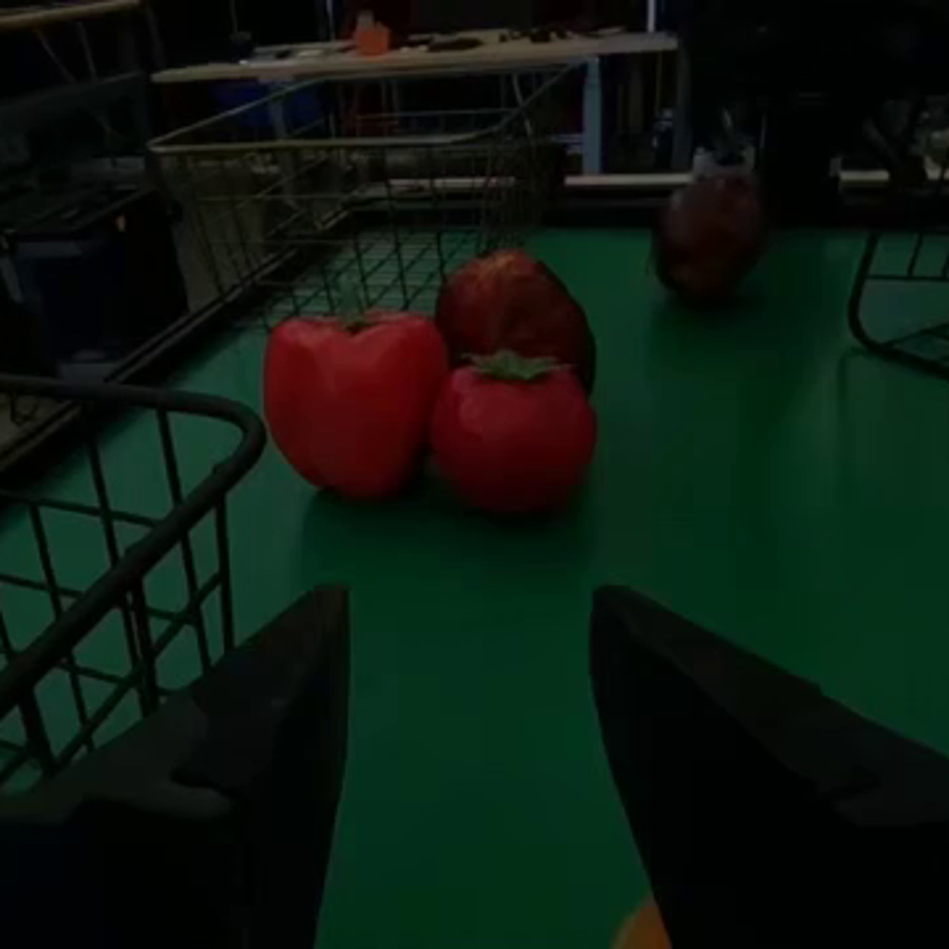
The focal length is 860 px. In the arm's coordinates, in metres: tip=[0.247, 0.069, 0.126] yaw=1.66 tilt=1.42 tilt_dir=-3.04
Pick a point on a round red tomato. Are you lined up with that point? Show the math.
Round red tomato: pixel (515, 431)
Spot straight below the gripper: below the image
Error right in the image ≈ 0.026 m
Error up in the image ≈ 0.201 m
Image right, in the arm's axes = (cos(yaw), sin(yaw)) = (cos(1.66), sin(1.66)) = (-0.089, 0.996)
Image up, in the arm's axes = (-sin(yaw), cos(yaw)) = (-0.996, -0.089)
Move = error right × image right + error up × image up = 0.026 × (-0.089, 0.996) + 0.201 × (-0.996, -0.089) = (-0.203, 0.008) m
Target = tip + move = (0.247, 0.069) + (-0.203, 0.008) = (0.044, 0.077) m
Length of the move = √((-0.203)² + 0.008²) = 0.203 m
Lined up (within 0.02 m)? 0.203 ≥ 0.02, so no
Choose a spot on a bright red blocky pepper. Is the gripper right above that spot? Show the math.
Bright red blocky pepper: pixel (354, 396)
Spot straight below the gripper: below the image
Error right in the image ≈ -0.034 m
Error up in the image ≈ 0.225 m
Image right, in the arm's axes = (cos(yaw), sin(yaw)) = (cos(1.66), sin(1.66)) = (-0.089, 0.996)
Image up, in the arm's axes = (-sin(yaw), cos(yaw)) = (-0.996, -0.089)
Move = error right × image right + error up × image up = -0.034 × (-0.089, 0.996) + 0.225 × (-0.996, -0.089) = (-0.221, -0.054) m
Target = tip + move = (0.247, 0.069) + (-0.221, -0.054) = (0.026, 0.015) m
Length of the move = √((-0.221)² + (-0.054)²) = 0.228 m
Lined up (within 0.02 m)? 0.228 ≥ 0.02, so no
